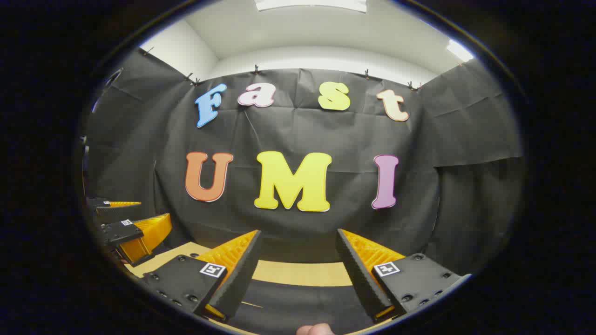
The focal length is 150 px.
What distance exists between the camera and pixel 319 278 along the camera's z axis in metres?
0.495

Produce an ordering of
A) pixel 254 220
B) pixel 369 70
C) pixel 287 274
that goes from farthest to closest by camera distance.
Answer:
pixel 369 70, pixel 254 220, pixel 287 274

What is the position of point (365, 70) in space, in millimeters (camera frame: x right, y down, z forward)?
(552, -948, 874)

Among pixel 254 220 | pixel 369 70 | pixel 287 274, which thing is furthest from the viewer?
pixel 369 70

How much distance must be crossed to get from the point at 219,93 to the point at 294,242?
44.56 inches

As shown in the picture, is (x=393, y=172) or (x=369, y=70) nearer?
(x=393, y=172)

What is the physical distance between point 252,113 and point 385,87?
3.164 ft

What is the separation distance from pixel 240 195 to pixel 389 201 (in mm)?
776

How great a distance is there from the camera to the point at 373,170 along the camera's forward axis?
71.3cm

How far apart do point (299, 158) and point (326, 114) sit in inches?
12.98

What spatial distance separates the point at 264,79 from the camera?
814 mm

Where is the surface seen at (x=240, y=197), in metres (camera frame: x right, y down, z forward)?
(-0.298, 0.152, 0.706)

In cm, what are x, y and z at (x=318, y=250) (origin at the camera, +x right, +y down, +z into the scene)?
(9.9, 44.8, 65.1)

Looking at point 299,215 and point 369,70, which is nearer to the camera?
point 299,215

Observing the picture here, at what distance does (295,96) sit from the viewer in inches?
31.13

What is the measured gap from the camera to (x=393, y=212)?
2.200 ft

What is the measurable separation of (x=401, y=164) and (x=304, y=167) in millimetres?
563

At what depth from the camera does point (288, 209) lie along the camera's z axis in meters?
0.693

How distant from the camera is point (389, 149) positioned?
0.733 metres

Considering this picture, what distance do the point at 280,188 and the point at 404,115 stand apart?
0.954m

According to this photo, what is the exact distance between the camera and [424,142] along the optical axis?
2.379 ft

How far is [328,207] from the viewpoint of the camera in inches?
27.11
